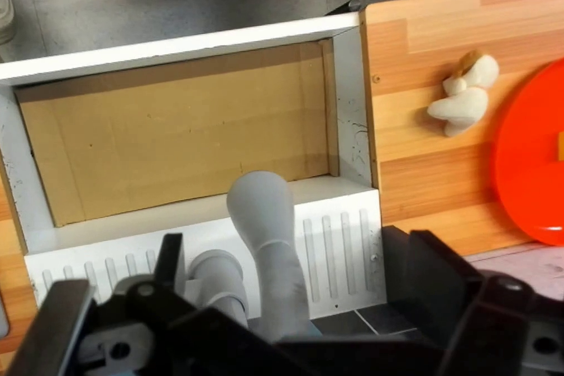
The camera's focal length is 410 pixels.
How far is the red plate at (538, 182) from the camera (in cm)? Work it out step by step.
Physical size ≈ 15.1 cm
Edge pixels: (538, 74), (538, 239)
Size in pixels = 239 − 74 = 165 px
Distance = focal length × physical size ÷ size in pixels = 410 × 15.1 ÷ 165 = 37.5 cm
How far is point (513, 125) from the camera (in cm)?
36.7
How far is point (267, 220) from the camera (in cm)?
19.5
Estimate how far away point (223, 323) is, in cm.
9.2
